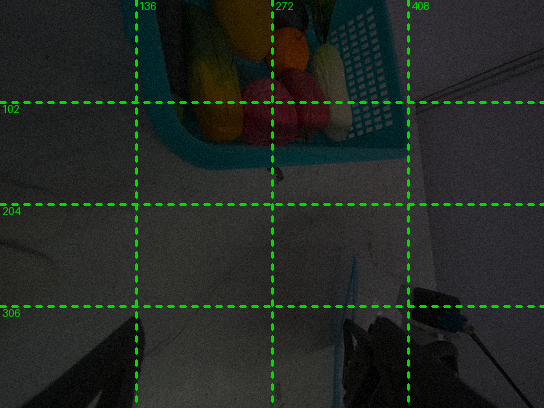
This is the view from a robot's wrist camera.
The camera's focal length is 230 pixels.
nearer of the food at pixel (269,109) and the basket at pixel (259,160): the basket
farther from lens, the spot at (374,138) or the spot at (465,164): the spot at (465,164)
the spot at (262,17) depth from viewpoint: 232 mm
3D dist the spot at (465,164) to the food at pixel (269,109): 706 mm
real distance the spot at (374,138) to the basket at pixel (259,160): 270 mm
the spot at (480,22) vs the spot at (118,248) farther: the spot at (480,22)
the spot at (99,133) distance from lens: 180 mm
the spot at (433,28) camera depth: 483 mm
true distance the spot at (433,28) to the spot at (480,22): 88 mm
